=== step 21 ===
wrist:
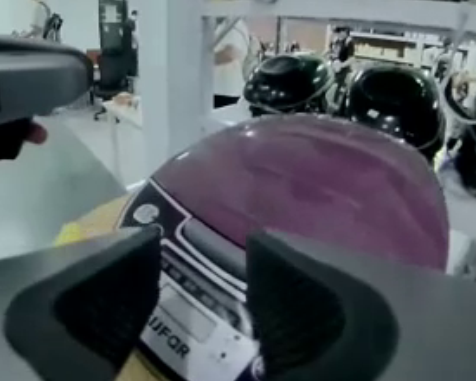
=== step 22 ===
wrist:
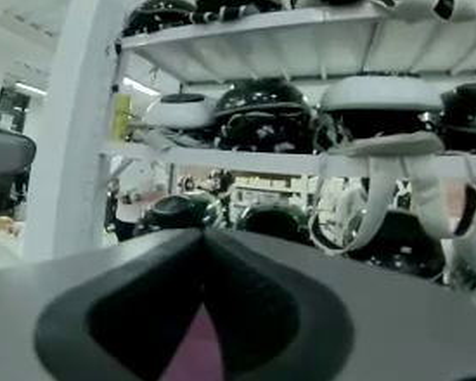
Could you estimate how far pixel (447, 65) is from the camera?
91.4cm.
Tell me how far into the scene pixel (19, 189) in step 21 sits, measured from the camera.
167.6cm.
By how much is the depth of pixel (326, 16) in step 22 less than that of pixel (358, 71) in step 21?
18.2cm.
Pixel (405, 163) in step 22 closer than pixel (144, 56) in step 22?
Yep.
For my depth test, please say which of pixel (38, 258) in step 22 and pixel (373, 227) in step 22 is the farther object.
Pixel (38, 258) in step 22.
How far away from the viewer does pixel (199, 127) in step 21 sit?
105.0cm.
